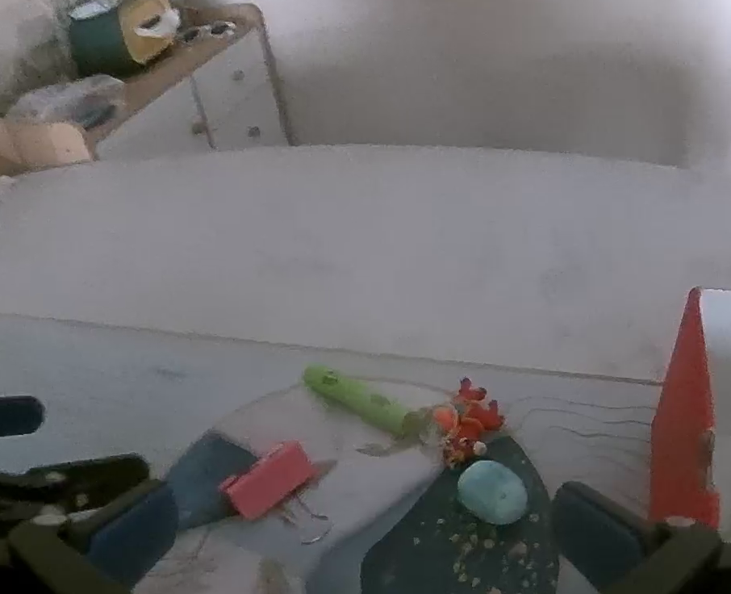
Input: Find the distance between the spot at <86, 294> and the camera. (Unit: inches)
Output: approx. 20.2 in
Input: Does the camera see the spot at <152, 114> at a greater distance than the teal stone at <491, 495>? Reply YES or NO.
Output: YES
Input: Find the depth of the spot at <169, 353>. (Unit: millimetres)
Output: approx. 434 mm
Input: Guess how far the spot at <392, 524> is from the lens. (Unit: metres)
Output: approx. 0.281 m
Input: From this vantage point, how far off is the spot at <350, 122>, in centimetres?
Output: approx. 117.2 cm
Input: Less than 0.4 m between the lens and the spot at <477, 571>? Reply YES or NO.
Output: YES
